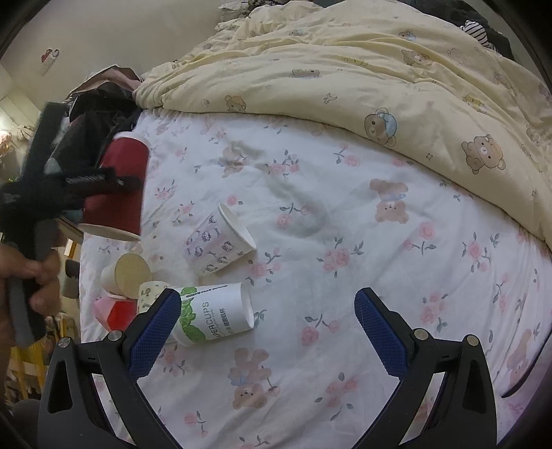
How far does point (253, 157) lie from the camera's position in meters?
0.336

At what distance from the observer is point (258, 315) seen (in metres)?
0.229

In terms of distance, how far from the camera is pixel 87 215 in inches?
6.46

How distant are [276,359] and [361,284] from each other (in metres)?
0.121

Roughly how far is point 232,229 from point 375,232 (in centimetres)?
15.8

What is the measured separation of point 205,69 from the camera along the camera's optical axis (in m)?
0.438

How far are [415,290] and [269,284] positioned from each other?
0.543ft

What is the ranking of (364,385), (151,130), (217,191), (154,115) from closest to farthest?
(364,385) → (217,191) → (151,130) → (154,115)

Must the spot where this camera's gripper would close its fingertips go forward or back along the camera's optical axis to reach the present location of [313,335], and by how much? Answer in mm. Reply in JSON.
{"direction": "forward", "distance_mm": 71}

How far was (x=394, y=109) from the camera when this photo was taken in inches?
8.35

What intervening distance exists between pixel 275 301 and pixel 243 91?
1.208 ft

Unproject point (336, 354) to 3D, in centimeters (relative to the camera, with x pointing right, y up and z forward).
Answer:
(6.9, -12.5, 17.9)

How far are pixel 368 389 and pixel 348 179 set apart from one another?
0.246m

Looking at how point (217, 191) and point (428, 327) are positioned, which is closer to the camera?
point (428, 327)

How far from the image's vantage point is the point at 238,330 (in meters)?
0.198

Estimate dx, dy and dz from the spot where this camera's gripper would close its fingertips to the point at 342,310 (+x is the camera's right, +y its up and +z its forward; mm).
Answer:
(77, -47, 70)

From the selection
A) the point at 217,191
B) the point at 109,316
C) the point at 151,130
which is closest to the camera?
the point at 109,316

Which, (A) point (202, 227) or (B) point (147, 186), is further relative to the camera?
(B) point (147, 186)

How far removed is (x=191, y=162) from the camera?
0.395 m

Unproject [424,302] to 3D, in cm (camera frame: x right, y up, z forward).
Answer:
(16.0, -7.4, 16.3)

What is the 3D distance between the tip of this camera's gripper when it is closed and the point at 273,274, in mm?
119

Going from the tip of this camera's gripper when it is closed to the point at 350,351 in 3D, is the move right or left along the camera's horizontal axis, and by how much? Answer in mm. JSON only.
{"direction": "right", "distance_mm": 81}

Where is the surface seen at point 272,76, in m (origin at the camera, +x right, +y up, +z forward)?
(0.009, 0.284, 0.321)

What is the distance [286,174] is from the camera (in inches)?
11.45

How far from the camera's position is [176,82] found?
1.582ft

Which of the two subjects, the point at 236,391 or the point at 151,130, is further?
the point at 151,130

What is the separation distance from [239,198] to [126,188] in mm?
168
